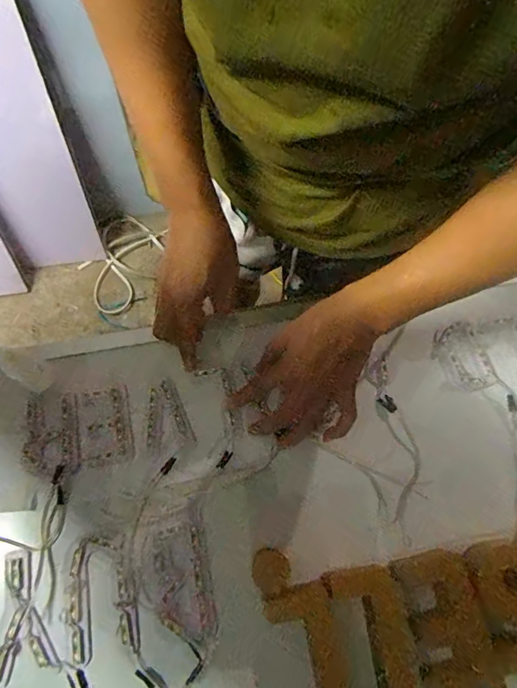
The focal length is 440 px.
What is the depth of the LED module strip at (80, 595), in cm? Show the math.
Edges: (80, 541), (83, 669)
Actual size ≈ 11.7 cm
Size in the image = √((83 - 80)² + (669 - 541)²) = 128 px
Depth = focal length · actual size / size in the image = 440 · 11.7 / 128 = 40.2 cm
